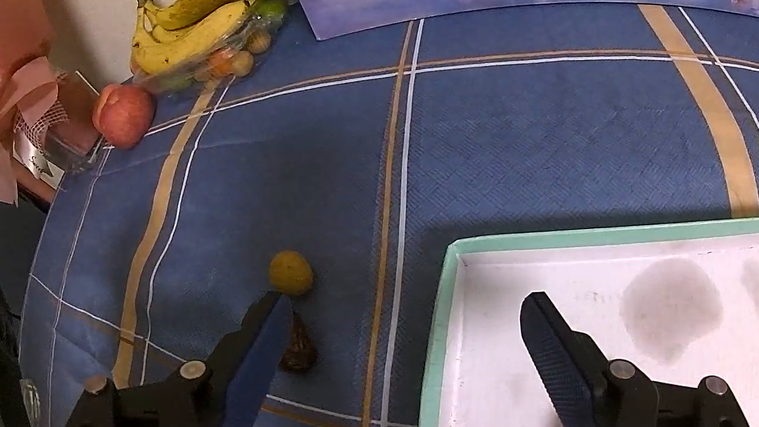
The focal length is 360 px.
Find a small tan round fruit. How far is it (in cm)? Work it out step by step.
Location: (288, 273)
Edges: (291, 250), (291, 295)
Size in pixels = 295 − 250 = 45 px
True size ≈ 2.5 cm
Depth = focal length × true size ÷ size in pixels = 360 × 2.5 ÷ 45 = 20.0 cm
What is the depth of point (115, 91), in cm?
32.0
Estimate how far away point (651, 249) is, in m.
0.141
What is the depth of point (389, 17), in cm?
28.0
